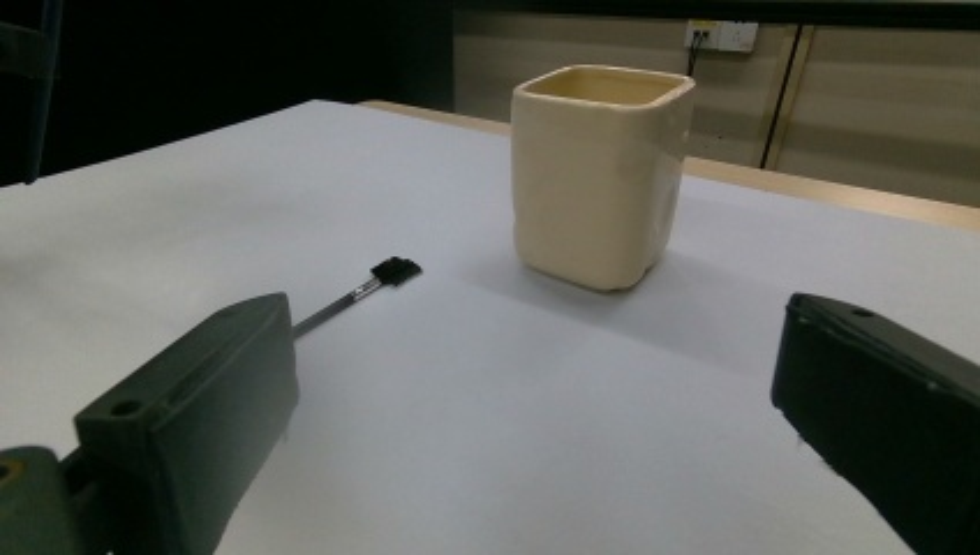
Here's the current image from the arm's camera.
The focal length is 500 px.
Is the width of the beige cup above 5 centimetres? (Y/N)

Y.

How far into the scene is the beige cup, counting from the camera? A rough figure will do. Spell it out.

Twenty-four centimetres.

